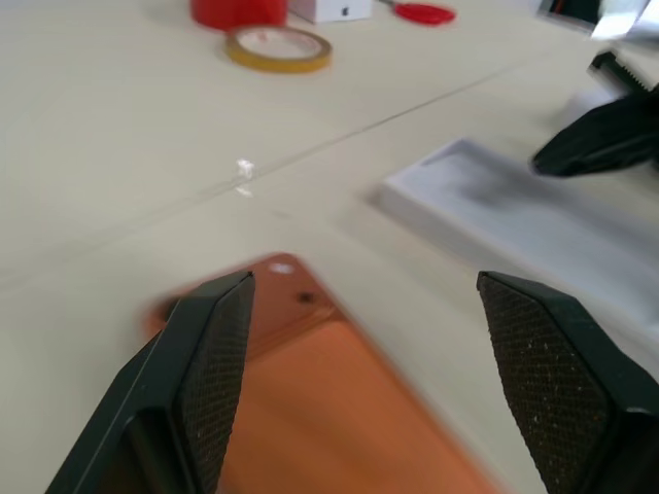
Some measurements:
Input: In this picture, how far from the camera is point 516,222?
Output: 258 mm
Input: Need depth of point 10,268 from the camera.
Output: 180 mm
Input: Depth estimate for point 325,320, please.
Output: 173 mm
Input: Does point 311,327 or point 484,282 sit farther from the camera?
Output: Point 311,327
